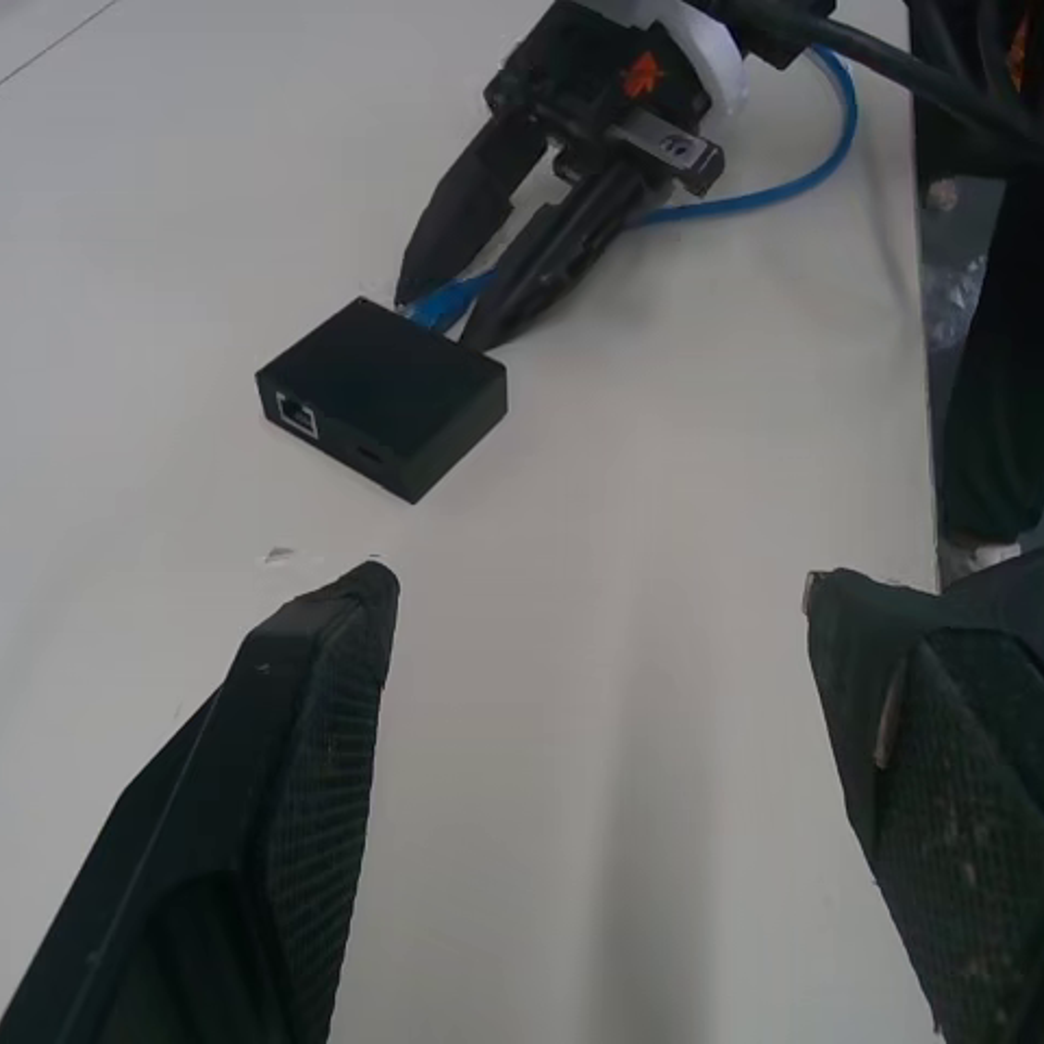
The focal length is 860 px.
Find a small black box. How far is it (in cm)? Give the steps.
Pixel: (375, 390)
Opposite edges: (299, 342), (475, 445)
Size in pixels = sqrt((475 - 299)^2 + (445 - 342)^2) = 204 px
Physical size: about 5.7 cm
Distance = focal length * physical size / size in pixels = 860 * 5.7 / 204 = 24.0 cm
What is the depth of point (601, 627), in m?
0.204
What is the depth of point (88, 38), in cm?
40.7
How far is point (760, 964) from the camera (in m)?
0.159
